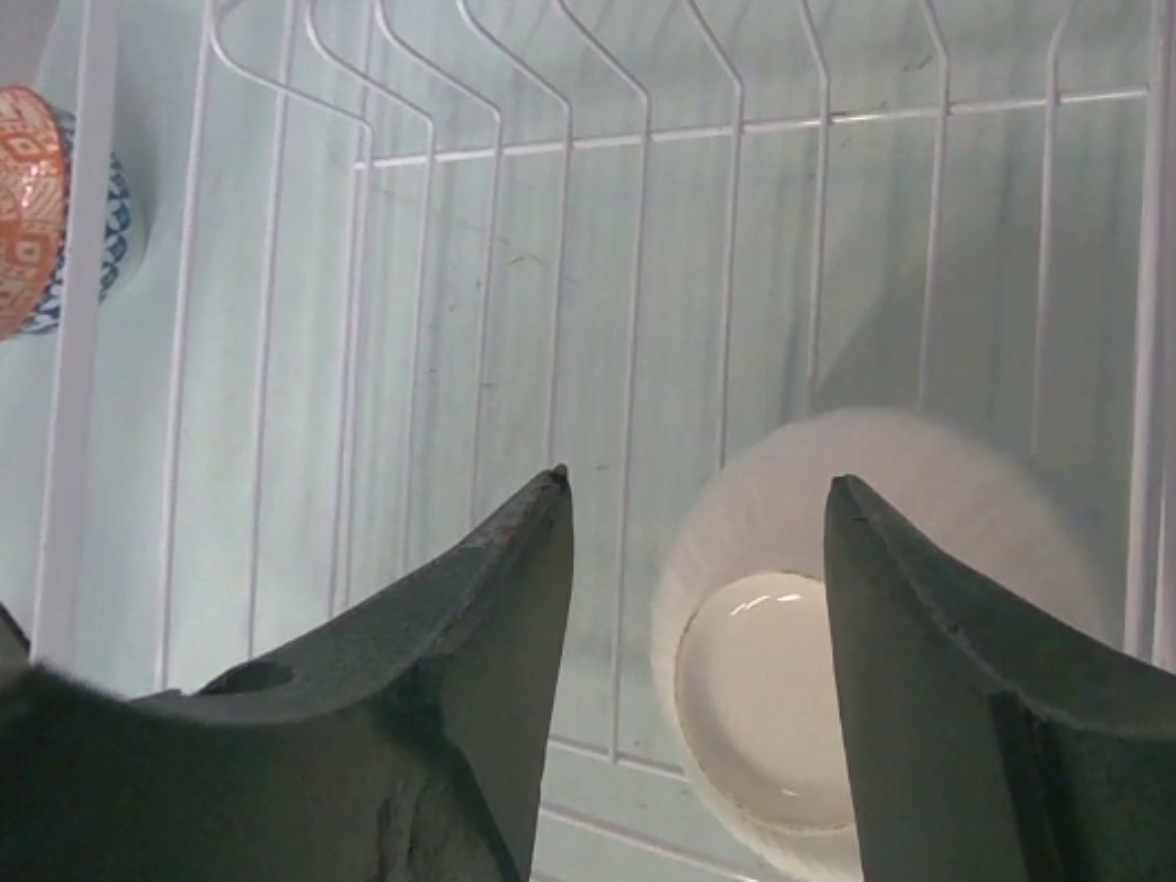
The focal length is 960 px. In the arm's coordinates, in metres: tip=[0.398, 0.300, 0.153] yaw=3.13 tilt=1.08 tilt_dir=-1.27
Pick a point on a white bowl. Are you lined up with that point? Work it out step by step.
White bowl: pixel (740, 603)
Going straight down, the gripper lands at: (943, 486)
Gap right in the picture ≈ -0.019 m
Gap up in the picture ≈ -0.024 m
Picture right, in the arm's axes = (cos(yaw), sin(yaw)) = (cos(3.13), sin(3.13)) = (-1.000, 0.012)
Picture up, in the arm's axes = (-sin(yaw), cos(yaw)) = (-0.012, -1.000)
Move = gap right × picture right + gap up × picture up = -0.019 × (-1.000, 0.012) + (-0.024) × (-0.012, -1.000) = (0.019, 0.024) m
Goal = tip + move = (0.398, 0.300) + (0.019, 0.024) = (0.417, 0.324) m
Length of the move = √(0.019² + 0.024²) = 0.031 m
Lined up (within 0.02 m)? 0.031 ≥ 0.02, so no
